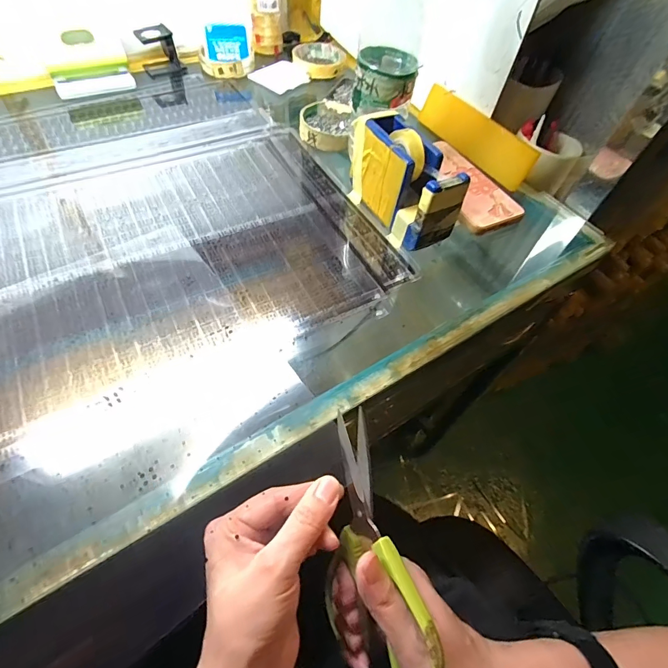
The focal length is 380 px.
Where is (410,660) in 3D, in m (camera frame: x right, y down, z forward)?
(0.042, 0.178, 0.210)

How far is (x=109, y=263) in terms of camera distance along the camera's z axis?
35.9 cm

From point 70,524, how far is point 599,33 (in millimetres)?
716

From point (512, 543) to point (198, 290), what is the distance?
1049 mm

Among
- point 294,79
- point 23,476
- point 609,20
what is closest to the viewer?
point 23,476

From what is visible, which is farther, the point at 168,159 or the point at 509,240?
the point at 509,240

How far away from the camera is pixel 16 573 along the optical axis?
22.5cm

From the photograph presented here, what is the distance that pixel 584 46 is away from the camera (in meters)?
0.481

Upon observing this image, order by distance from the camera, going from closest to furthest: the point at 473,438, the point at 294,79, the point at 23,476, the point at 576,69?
the point at 23,476
the point at 576,69
the point at 294,79
the point at 473,438

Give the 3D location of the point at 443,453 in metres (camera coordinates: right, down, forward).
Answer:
(0.319, 0.348, 1.120)

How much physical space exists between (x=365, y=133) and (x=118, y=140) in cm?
31.5

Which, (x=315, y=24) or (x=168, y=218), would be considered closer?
(x=168, y=218)

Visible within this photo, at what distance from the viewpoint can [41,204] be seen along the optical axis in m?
0.397

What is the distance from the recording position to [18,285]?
0.340 m

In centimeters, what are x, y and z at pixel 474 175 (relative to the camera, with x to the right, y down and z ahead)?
(17.6, -19.8, 48.3)

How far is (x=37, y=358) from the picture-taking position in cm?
30.2

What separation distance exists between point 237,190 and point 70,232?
6.75 inches

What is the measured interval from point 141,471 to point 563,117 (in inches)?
25.75

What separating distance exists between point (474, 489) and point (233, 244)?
996 millimetres

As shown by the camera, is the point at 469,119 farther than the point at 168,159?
Yes

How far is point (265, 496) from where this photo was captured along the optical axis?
24.5 centimetres

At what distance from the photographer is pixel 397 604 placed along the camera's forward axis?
0.215 meters

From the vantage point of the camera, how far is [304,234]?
40.2cm
